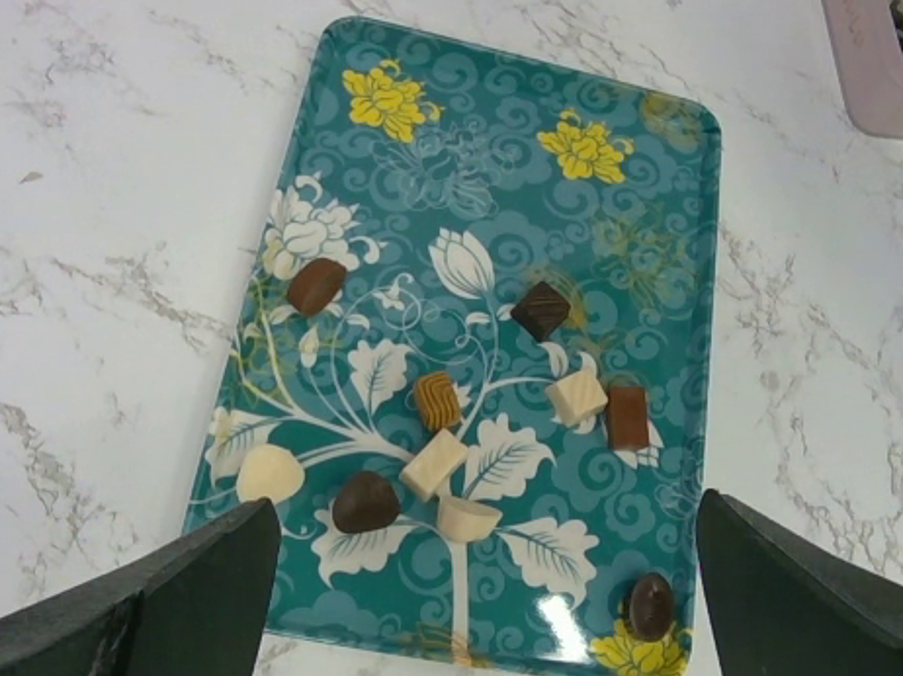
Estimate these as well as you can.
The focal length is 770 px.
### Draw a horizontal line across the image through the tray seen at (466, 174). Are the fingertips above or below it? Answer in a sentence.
In the image, the fingertips are below the tray seen at (466, 174).

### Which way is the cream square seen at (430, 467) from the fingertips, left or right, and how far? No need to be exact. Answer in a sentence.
It's 3 cm to the left.

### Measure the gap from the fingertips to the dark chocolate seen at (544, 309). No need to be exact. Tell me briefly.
Approximately 30 cm.

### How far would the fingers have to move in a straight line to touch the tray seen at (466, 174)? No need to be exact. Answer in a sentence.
I estimate 37 cm.

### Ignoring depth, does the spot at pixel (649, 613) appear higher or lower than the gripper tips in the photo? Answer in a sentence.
The spot at pixel (649, 613) is lower in the photo.

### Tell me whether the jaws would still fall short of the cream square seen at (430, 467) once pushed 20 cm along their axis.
No.

